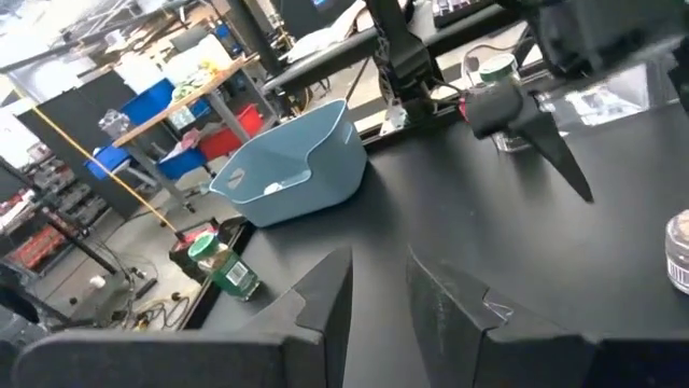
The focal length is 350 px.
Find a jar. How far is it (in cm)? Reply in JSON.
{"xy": [233, 276], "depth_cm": 50.7}
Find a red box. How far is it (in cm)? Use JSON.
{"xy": [221, 143], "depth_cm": 335.9}
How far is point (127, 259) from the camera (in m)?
3.824
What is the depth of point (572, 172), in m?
0.242
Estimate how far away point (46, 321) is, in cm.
271.7
